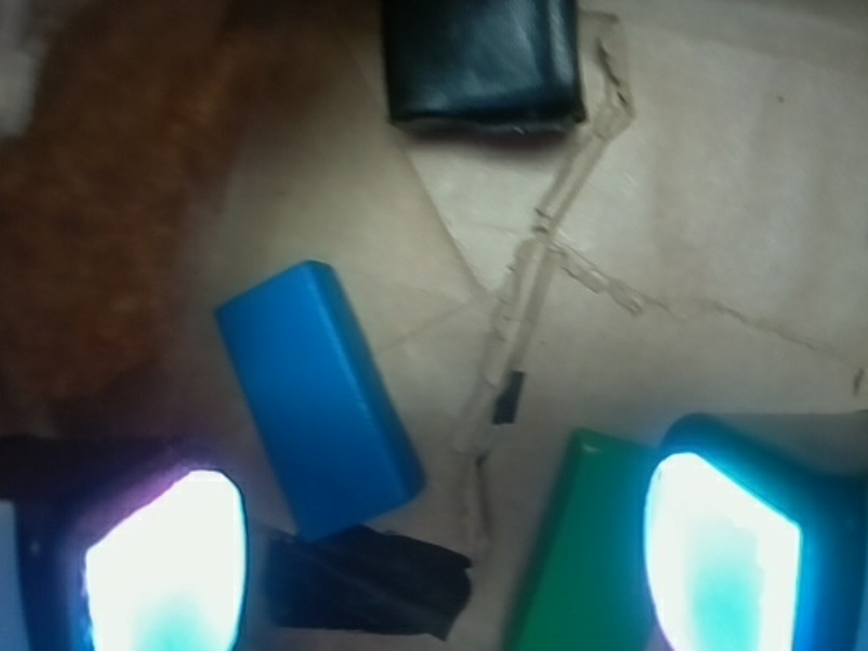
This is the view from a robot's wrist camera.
How wide is the blue block @ (335, 439) where the fingers would close on it in centimetres? Say it as you would aloud.
Answer:
three centimetres
The blue block @ (335, 439) — how long is it in centimetres? Say it as you would aloud.
Answer:
six centimetres
Give me the depth of the green block @ (584, 606). [centimetres] Say it as you would aloud.
Answer:
twelve centimetres
